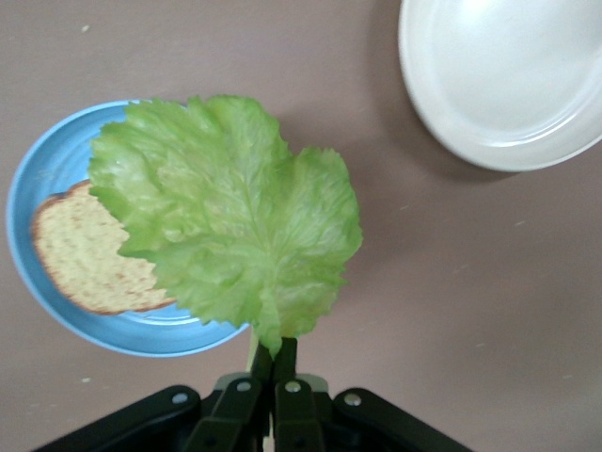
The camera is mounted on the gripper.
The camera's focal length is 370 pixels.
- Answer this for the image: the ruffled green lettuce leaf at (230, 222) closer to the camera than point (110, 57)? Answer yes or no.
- Yes
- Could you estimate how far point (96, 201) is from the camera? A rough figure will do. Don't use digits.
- Two hundred forty-eight millimetres
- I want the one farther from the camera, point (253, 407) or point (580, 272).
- Point (580, 272)
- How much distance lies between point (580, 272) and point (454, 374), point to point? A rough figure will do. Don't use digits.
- One hundred fifty-two millimetres
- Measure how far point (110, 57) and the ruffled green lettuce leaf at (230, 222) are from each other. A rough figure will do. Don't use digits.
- Two hundred two millimetres
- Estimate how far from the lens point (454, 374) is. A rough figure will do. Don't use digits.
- Three hundred fifty-seven millimetres
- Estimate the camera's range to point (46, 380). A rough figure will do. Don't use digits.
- Three hundred eighteen millimetres
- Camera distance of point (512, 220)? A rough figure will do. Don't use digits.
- Three hundred seventeen millimetres
